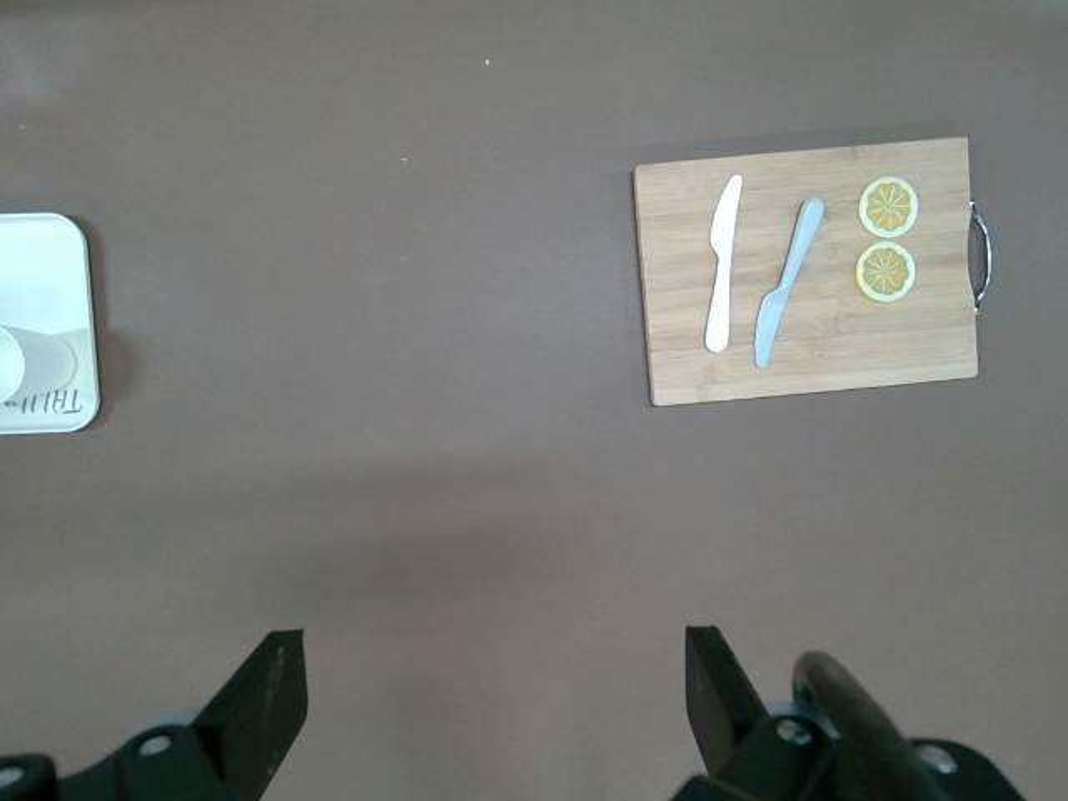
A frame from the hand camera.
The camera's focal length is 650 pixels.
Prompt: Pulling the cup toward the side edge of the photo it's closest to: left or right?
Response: Left

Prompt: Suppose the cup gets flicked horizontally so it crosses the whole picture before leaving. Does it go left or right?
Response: Right

